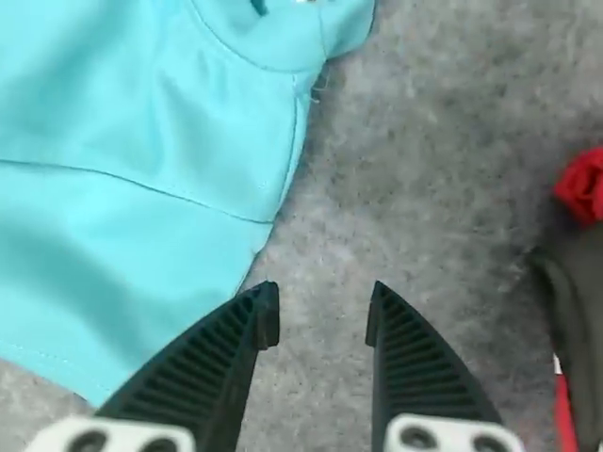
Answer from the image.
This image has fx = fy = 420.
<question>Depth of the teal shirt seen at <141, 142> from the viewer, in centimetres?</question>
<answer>Roughly 16 centimetres</answer>
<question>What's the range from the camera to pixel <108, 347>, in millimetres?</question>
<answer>Roughly 171 millimetres</answer>
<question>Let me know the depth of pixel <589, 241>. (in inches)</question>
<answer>Roughly 5 inches</answer>
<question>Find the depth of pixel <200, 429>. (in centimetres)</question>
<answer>Roughly 8 centimetres</answer>
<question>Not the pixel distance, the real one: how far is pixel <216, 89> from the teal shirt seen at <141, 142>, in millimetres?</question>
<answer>Roughly 33 millimetres</answer>
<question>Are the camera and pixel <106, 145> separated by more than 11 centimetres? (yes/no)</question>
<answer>Yes</answer>
